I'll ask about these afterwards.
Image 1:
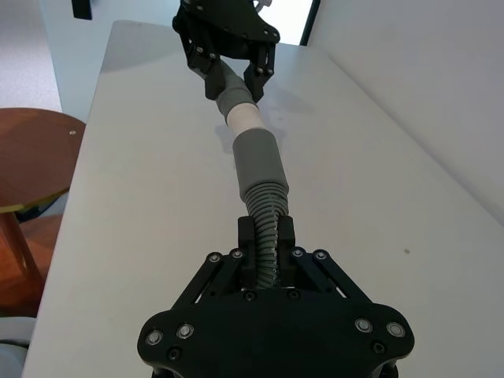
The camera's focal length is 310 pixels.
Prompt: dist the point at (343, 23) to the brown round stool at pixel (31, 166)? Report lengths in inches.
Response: ~37.4 inches

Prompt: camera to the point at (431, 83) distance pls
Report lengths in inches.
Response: ~20.6 inches

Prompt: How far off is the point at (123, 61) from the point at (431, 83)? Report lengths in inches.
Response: ~22.7 inches

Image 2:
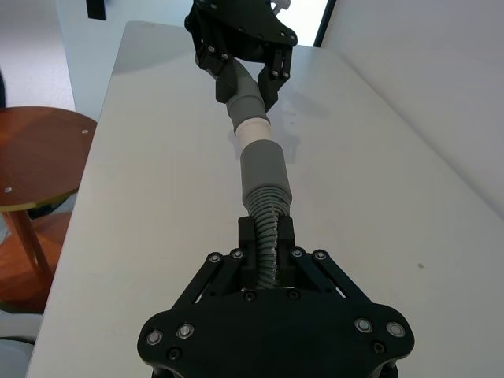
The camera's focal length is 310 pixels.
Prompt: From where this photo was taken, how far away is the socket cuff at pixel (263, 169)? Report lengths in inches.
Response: ~7.5 inches

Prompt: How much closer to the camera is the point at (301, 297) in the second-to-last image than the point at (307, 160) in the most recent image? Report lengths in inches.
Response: 12.5 inches

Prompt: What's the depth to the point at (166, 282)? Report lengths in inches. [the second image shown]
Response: ~10.8 inches

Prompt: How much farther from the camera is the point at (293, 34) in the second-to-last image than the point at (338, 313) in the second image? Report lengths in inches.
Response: 36.8 inches

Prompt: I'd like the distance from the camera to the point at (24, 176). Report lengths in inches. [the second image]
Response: ~33.0 inches

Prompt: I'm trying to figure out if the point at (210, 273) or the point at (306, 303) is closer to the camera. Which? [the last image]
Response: The point at (306, 303)

